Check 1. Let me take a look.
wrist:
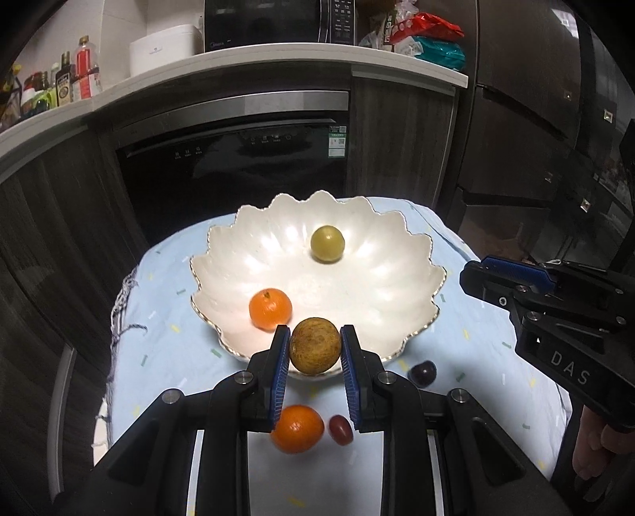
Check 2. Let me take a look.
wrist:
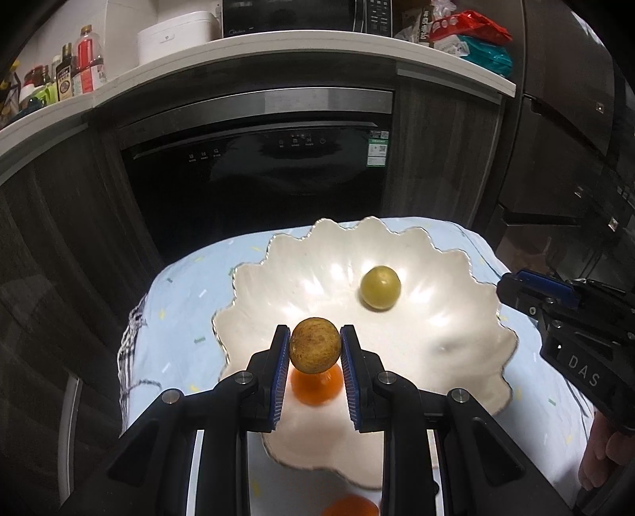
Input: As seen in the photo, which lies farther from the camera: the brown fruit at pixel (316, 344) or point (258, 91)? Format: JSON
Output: {"estimate": "point (258, 91)"}
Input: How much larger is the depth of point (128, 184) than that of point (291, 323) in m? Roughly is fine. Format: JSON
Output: {"estimate_m": 0.15}
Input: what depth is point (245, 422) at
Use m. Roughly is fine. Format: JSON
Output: {"estimate_m": 0.06}
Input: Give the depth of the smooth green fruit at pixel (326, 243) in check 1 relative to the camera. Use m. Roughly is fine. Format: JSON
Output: {"estimate_m": 0.32}
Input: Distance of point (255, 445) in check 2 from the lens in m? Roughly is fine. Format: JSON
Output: {"estimate_m": 0.17}
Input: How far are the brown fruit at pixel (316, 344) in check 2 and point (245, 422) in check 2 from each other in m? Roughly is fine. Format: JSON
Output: {"estimate_m": 0.05}
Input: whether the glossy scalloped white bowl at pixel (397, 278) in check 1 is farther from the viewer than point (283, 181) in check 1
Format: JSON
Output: {"estimate": false}
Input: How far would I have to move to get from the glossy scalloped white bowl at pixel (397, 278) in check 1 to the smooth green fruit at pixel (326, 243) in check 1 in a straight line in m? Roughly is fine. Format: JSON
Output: {"estimate_m": 0.10}
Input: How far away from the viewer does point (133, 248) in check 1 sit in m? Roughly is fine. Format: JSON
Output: {"estimate_m": 0.56}
